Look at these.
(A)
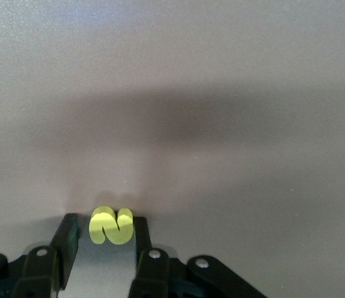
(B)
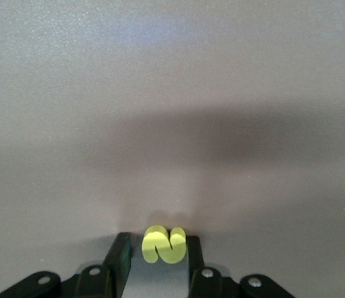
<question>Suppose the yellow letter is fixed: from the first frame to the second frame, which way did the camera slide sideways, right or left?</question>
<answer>left</answer>
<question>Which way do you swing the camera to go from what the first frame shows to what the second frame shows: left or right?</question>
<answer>left</answer>
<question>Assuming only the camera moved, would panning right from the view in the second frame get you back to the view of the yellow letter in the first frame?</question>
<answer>yes</answer>
